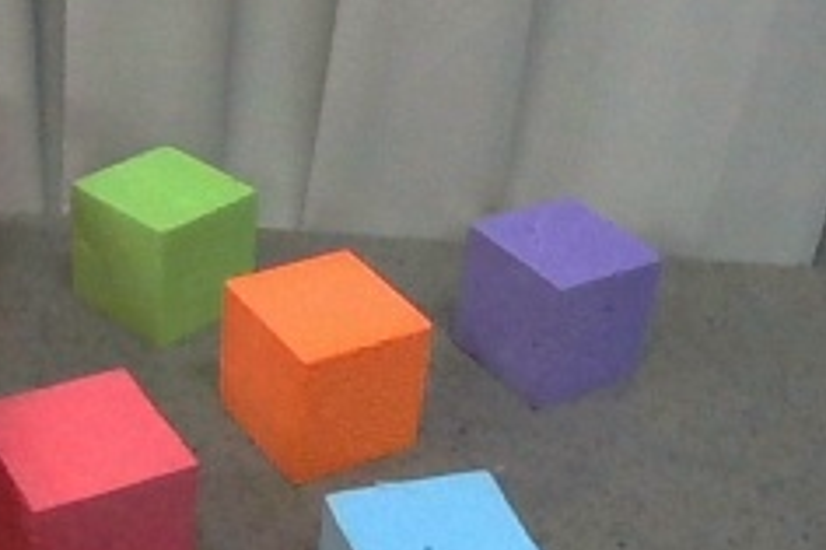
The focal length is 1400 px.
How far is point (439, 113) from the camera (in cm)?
68.5
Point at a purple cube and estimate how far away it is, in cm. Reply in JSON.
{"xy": [554, 289], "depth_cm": 57.3}
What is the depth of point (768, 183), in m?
0.704
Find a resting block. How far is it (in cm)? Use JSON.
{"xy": [89, 481], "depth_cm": 45.5}
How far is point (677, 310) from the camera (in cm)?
68.2
